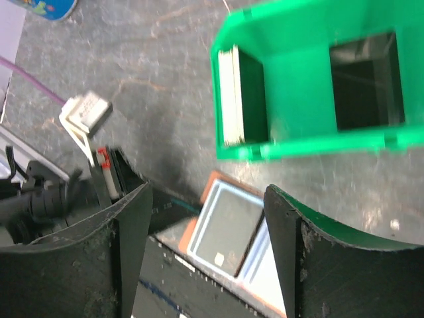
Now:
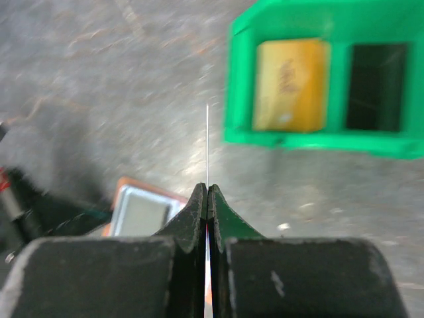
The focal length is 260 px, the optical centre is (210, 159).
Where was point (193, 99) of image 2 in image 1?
hidden
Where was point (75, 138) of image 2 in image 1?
[154, 120]
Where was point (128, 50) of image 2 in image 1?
[212, 26]
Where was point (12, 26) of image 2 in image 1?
[102, 12]
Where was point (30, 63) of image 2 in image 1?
[115, 46]
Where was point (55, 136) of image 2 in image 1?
[135, 118]
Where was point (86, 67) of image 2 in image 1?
[168, 47]
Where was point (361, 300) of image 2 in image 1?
on the gripper
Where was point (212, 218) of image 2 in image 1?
on the gripper
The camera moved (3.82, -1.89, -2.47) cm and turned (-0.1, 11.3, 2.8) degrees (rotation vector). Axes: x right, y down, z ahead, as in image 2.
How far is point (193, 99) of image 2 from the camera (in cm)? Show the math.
Same point in image 1: hidden, so can't triangulate
Estimated depth ≈ 30.2 cm
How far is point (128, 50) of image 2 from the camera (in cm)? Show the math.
Same point in image 1: (212, 26)
Lens distortion: small
With the camera's turn undone = (212, 26) rotated by (0.1, -11.3, -2.8) degrees = (153, 24)
Disparity in y = 24 - 50 = -26 px
Pixels from centre = 24 - 159 = -135 px
Depth = (focal length · move down - pixels from centre · move ahead) / disparity = (260 · (-1.89) - (-135) · (-2.47)) / (-26) = (-491.4 - 333.45) / (-26) = -824.85 / (-26) = 31.7 cm
